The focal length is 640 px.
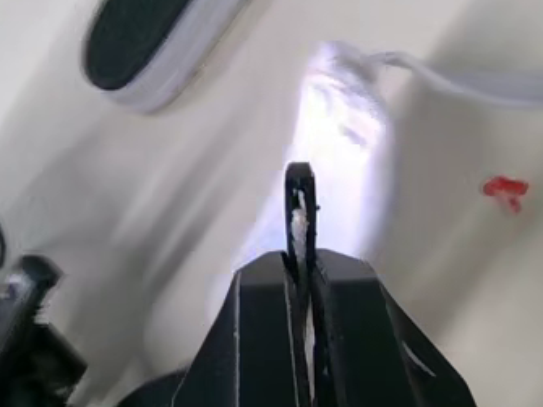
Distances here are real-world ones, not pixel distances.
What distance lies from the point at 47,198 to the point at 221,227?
14.5 cm

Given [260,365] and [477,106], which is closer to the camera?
[260,365]

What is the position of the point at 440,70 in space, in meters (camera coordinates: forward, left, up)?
(0.185, -0.049, 0.039)

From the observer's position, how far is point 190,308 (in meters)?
0.230

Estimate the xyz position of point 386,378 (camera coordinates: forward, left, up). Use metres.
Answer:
(0.067, -0.012, -0.019)

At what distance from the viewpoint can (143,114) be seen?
29.1cm

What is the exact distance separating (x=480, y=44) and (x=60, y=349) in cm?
18.1

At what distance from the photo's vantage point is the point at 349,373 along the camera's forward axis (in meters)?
0.068

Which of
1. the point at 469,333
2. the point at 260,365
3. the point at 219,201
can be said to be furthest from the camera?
the point at 219,201

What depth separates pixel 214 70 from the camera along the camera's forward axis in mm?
264

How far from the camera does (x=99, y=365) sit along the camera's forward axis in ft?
0.842

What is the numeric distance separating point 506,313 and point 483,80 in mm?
65

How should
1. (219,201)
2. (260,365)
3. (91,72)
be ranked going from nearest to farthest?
1. (260,365)
2. (219,201)
3. (91,72)

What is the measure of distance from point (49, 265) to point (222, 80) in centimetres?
10.5

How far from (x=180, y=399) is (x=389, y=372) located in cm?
2.3

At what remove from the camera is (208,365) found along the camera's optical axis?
7.2 cm

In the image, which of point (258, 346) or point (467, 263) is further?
point (467, 263)

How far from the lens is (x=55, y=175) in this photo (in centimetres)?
33.5

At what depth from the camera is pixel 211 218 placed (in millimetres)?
238

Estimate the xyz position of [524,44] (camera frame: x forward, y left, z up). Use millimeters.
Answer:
(171, -68, 43)

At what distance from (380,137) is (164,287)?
124 millimetres

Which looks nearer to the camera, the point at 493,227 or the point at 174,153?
the point at 493,227

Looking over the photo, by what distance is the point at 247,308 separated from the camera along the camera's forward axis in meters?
0.078
